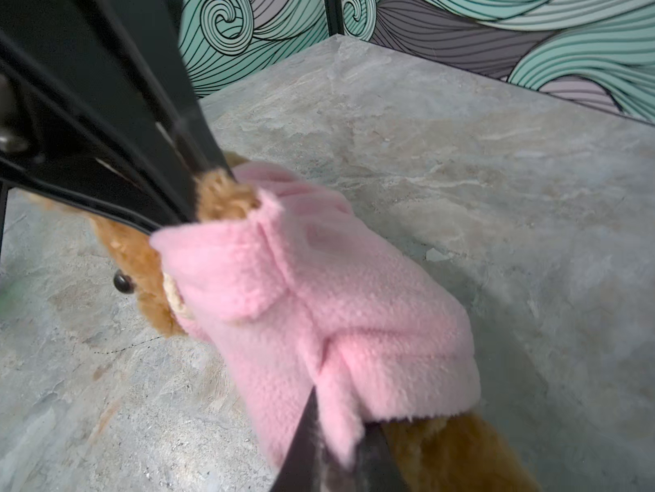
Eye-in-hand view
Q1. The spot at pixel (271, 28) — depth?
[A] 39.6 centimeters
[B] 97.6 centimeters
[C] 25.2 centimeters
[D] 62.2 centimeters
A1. [D] 62.2 centimeters

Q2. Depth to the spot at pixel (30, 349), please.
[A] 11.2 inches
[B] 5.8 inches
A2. [A] 11.2 inches

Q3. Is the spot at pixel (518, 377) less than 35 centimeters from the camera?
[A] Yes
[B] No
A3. [A] Yes

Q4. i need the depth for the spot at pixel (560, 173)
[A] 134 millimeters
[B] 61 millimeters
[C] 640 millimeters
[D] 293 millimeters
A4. [D] 293 millimeters

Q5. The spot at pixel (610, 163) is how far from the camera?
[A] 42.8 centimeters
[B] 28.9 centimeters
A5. [B] 28.9 centimeters

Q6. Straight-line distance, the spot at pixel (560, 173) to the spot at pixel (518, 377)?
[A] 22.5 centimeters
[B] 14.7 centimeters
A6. [A] 22.5 centimeters

